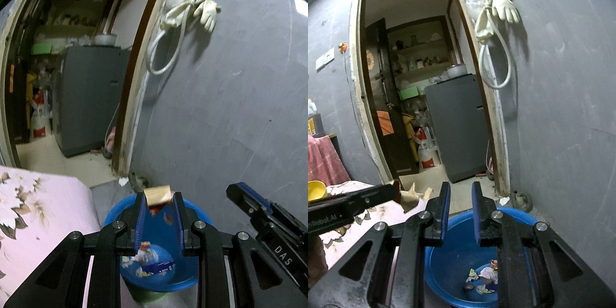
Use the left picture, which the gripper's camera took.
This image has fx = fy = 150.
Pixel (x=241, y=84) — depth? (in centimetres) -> 44.5 centimetres.
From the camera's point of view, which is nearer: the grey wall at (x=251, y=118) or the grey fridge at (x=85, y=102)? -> The grey wall.
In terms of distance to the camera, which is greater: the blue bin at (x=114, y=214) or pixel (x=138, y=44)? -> Pixel (x=138, y=44).
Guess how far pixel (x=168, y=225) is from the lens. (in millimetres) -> 438 millimetres.
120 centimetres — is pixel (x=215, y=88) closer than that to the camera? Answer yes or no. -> Yes.
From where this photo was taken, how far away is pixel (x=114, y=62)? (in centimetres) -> 87.4 centimetres.
